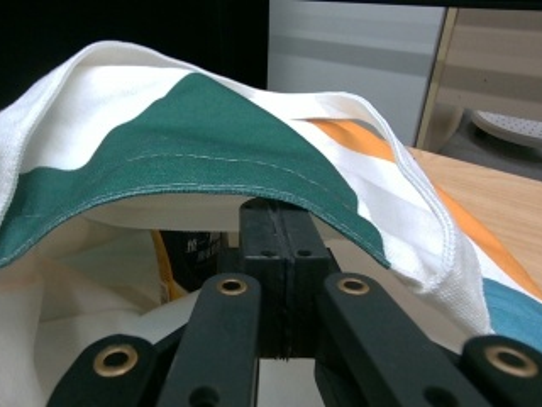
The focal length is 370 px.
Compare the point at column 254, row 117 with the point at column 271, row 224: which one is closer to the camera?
The point at column 271, row 224.

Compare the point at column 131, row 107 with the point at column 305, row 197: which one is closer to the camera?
The point at column 305, row 197.

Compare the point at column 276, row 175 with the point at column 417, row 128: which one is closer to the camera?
The point at column 276, row 175.

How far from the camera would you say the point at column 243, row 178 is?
Approx. 11.4 centimetres.

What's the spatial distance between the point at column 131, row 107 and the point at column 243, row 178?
Approx. 9.2 centimetres.

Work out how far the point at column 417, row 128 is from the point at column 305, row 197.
Approx. 147.5 centimetres.

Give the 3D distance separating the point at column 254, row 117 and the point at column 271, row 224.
Approx. 8.9 centimetres.

